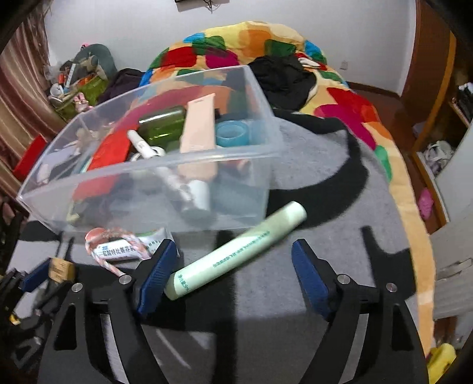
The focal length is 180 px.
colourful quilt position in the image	column 266, row 44
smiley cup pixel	No smiley cup in view
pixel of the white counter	Not in frame
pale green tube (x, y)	column 236, row 250
